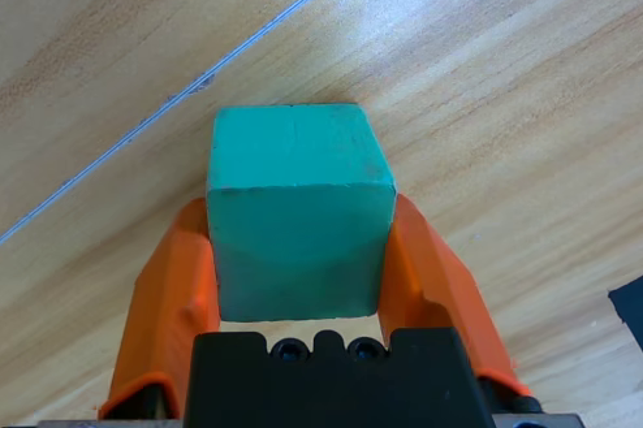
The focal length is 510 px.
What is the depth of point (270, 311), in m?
0.125
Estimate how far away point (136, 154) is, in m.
0.146
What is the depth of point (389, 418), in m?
0.066
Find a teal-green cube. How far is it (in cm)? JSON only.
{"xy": [302, 187], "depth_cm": 10.5}
